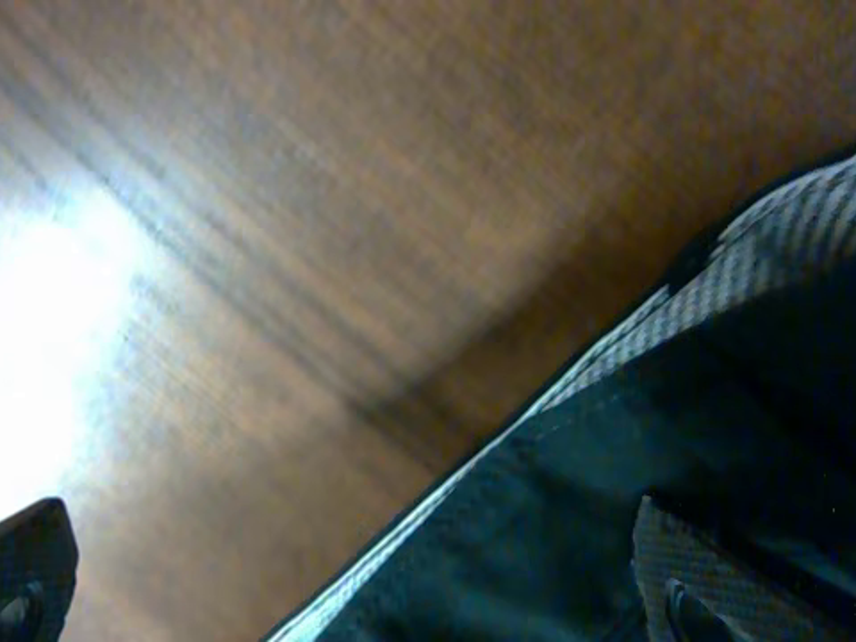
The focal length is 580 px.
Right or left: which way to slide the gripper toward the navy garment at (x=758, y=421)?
right
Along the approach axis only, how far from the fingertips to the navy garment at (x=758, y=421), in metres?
0.007
